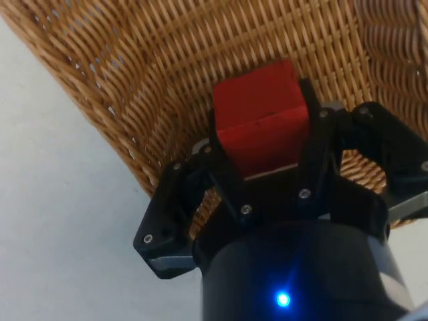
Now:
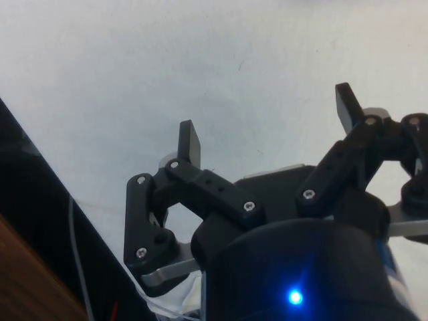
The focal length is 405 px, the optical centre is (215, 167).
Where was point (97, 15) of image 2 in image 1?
[43, 274]
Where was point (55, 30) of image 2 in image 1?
[11, 290]
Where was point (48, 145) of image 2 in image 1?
out of view
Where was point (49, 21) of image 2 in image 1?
[2, 286]
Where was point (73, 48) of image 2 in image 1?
[32, 297]
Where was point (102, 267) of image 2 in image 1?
out of view
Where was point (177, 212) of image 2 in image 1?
out of view
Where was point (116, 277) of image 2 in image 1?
out of view
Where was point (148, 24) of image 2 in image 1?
[92, 270]
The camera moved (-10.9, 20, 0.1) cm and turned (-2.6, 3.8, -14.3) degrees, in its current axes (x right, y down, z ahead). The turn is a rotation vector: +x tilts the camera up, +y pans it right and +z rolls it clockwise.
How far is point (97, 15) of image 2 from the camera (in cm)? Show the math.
Same point in image 1: (43, 274)
Lens distortion: small
With the camera's turn undone = (43, 274) rotated by (2.6, -3.8, 14.3) degrees = (-7, 208)
Disparity in y = 208 - 15 = 193 px
Pixels from centre = 208 - 167 = 41 px
Depth = (focal length * move down - pixels from centre * move ahead) / disparity = (405 * 20 - 41 * 0.1) / 193 = (8100 - 4.1) / 193 = 8095.9 / 193 = 41.9 cm
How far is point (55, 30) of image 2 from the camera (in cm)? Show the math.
Same point in image 1: (11, 290)
Lens distortion: small
With the camera's turn undone = (11, 290) rotated by (2.6, -3.8, 14.3) degrees = (-44, 216)
Disparity in y = 216 - 30 = 186 px
Pixels from centre = 216 - 167 = 49 px
Depth = (focal length * move down - pixels from centre * move ahead) / disparity = (405 * 20 - 49 * 0.1) / 186 = (8100 - 4.9) / 186 = 8095.1 / 186 = 43.5 cm
